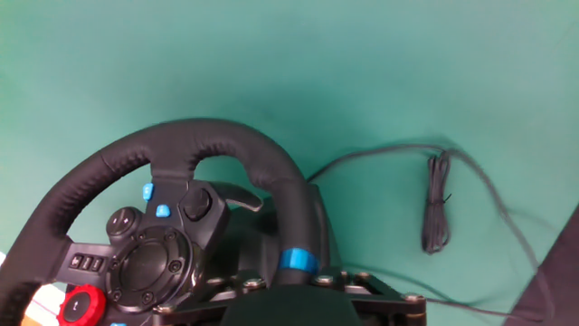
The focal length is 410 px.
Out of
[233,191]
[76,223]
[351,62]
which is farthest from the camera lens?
[76,223]

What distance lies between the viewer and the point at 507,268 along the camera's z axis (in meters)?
0.43

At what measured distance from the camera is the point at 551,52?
1.291ft

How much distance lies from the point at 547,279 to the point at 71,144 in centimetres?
53.7

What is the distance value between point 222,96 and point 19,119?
0.23 m

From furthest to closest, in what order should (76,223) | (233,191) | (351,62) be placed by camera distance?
(76,223) > (351,62) > (233,191)

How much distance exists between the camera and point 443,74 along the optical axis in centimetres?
40.7

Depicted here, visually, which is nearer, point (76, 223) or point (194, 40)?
point (194, 40)

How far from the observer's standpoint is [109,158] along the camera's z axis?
354 mm

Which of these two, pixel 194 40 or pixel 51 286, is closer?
pixel 194 40

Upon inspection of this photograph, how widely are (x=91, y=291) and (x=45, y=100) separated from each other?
0.27m

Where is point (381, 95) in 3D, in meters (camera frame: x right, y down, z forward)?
(0.090, -0.075, 0.417)

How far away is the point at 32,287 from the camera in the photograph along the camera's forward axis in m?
0.31

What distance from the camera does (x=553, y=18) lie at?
388 millimetres

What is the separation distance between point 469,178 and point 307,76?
0.650 ft

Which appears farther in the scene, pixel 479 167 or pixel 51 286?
pixel 51 286

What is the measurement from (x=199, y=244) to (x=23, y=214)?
304 mm

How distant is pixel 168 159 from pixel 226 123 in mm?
56

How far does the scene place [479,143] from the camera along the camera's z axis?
415mm

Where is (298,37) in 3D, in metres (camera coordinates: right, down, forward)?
(0.005, -0.133, 0.415)

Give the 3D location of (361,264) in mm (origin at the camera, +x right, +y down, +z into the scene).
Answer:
(75, 106, 450)

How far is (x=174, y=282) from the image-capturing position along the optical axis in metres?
0.28

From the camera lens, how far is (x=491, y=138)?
41.3 centimetres
